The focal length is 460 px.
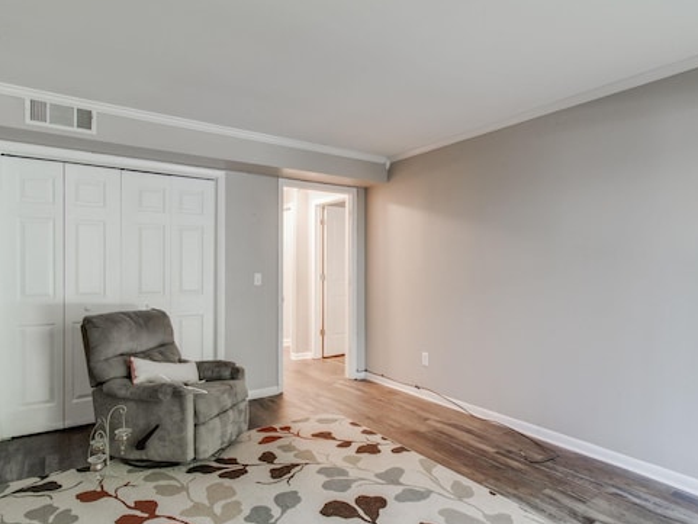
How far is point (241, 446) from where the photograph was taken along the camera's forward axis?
3.14 metres

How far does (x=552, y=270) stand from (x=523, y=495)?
157 centimetres

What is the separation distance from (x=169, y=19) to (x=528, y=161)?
8.38ft

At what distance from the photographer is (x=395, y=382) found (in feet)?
15.6

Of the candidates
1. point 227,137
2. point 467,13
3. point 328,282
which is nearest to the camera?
point 467,13

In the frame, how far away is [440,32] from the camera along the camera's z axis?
231cm

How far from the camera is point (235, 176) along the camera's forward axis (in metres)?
4.35

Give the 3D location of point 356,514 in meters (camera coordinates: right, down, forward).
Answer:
(0.04, 1.25, 2.24)

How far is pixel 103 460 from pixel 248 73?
8.22 feet

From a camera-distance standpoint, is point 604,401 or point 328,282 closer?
point 604,401

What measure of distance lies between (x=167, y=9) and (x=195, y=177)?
2.13 metres

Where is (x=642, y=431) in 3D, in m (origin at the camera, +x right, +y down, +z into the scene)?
(1.80, 1.05, 2.72)

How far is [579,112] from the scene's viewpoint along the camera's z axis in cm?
314

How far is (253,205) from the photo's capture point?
4430 millimetres

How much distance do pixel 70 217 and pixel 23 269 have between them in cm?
49

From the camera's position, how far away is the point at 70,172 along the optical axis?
3.65m

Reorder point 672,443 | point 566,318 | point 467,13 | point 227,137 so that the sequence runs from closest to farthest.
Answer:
1. point 467,13
2. point 672,443
3. point 566,318
4. point 227,137

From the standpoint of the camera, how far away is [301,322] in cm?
654

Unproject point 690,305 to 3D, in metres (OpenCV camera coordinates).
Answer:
(1.95, 0.25, 2.53)

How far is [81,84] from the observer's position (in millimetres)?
3029

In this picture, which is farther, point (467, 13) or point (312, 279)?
point (312, 279)

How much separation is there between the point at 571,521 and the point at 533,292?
1.64 meters

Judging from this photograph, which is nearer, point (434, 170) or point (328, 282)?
point (434, 170)
